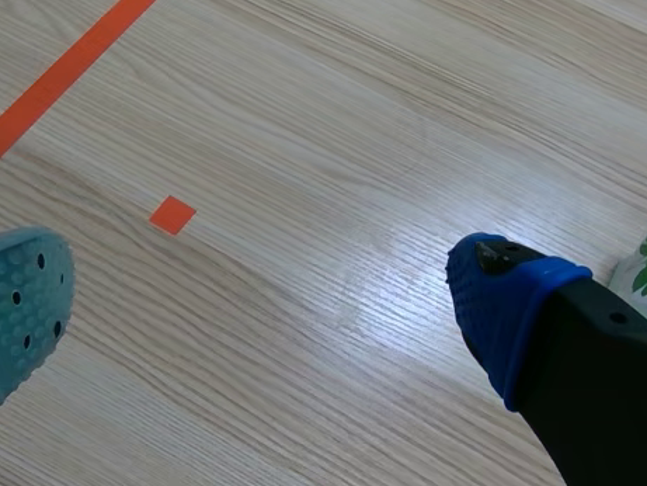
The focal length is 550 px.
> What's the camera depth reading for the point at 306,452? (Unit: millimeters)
276 mm
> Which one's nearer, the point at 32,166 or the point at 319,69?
The point at 32,166
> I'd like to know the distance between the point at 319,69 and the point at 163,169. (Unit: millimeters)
129 mm
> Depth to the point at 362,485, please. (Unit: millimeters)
274 mm
